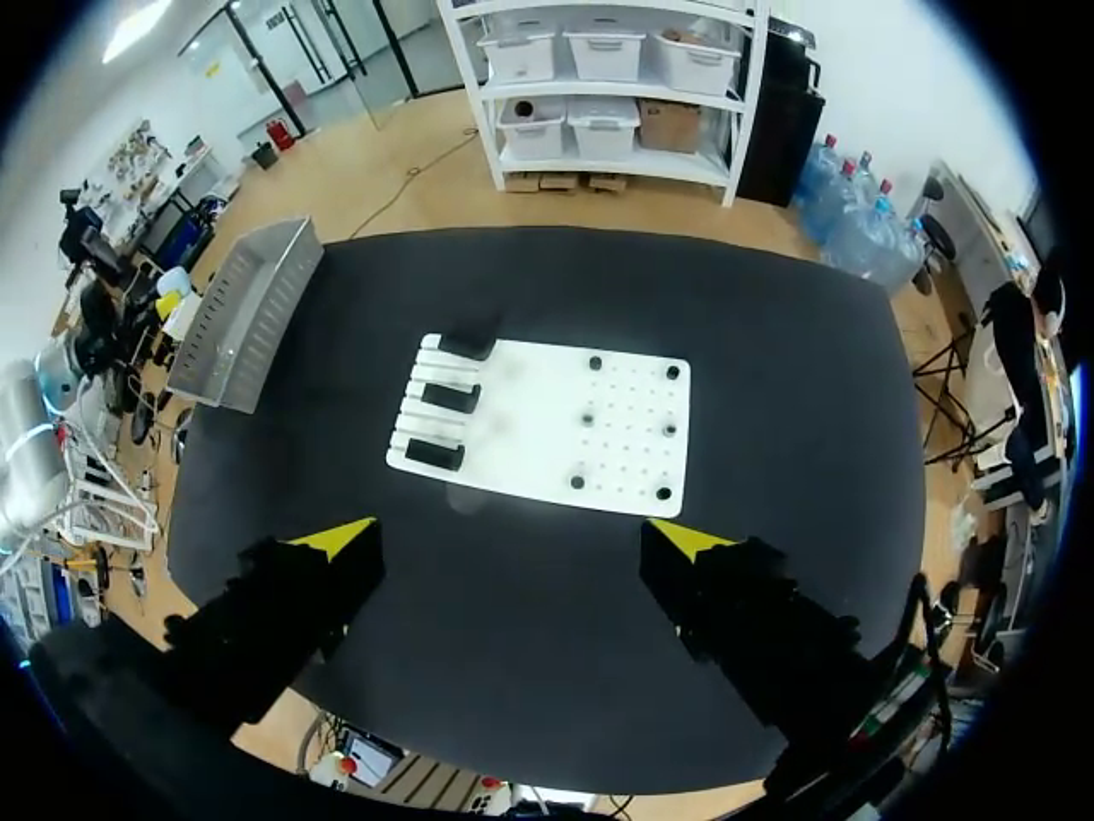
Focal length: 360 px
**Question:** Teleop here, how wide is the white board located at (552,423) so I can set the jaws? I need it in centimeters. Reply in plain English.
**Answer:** The physical width of the white board located at (552,423) comes out to 15.6 cm.

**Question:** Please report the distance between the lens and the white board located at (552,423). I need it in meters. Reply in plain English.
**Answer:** From the lens, the white board located at (552,423) is about 0.346 m away.

